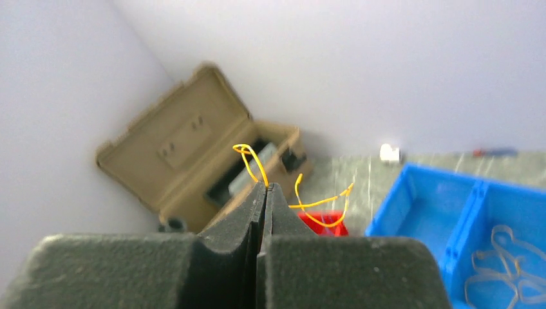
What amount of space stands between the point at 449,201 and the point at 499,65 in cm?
29.4

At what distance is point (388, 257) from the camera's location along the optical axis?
0.03 m

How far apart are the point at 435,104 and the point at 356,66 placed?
0.686ft

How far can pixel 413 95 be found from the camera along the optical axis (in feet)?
2.20

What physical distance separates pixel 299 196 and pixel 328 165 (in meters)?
0.14

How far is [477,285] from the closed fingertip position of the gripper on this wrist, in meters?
0.56

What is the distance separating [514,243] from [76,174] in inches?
39.20

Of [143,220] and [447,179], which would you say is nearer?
[447,179]

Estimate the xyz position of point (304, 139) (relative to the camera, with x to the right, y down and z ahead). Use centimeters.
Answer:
(9.1, -4.7, 94.5)

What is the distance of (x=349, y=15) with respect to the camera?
0.60m

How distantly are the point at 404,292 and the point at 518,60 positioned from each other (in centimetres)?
70.1

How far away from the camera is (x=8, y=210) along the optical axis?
0.61 meters

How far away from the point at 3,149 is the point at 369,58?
0.84m

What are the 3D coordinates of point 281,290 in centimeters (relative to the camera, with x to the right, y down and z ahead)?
(0.0, 1.4, 2.9)

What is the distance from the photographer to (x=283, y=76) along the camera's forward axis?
795 mm

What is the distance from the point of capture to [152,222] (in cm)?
87.8

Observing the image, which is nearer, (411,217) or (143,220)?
(411,217)

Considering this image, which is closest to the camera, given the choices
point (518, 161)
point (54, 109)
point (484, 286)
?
point (484, 286)

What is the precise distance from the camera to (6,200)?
606 mm

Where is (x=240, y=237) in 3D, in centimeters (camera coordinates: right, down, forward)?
(-1.0, 2.3, 7.6)

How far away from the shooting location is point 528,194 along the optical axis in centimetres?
48.0

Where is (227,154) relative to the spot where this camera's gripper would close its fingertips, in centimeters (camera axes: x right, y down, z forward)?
(-16.0, -1.3, 77.3)

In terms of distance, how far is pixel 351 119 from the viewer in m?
0.80

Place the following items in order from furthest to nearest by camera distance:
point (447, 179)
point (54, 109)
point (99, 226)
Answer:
point (99, 226), point (54, 109), point (447, 179)

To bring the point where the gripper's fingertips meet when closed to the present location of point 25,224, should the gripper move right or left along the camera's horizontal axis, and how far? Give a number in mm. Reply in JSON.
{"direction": "left", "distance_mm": 571}

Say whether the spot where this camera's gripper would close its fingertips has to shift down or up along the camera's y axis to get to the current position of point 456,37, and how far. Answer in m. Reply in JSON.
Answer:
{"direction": "up", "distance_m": 0.248}
